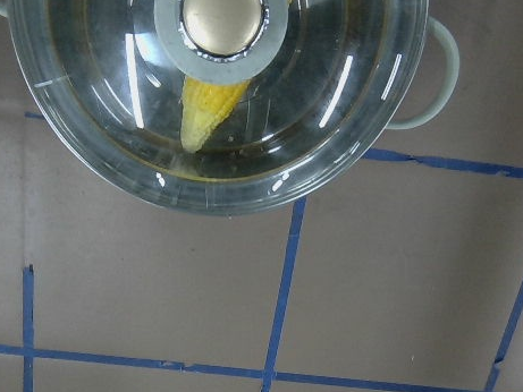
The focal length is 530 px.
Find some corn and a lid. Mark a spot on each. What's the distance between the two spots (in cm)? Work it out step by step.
Corn: at (209, 103), depth ~ 36.6 cm
Lid: at (157, 112), depth ~ 41.5 cm
Difference in the image plane ~ 4.3 cm
Depth difference = 41.5 - 36.6 = 4.9 cm
Straight-line distance = sqrt(difference in the image plane**2 + depth difference**2) = sqrt(4.3**2 + 4.9**2) = 6.5 cm
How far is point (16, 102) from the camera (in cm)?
44.8
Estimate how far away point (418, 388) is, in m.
0.557
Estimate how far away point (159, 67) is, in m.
0.415
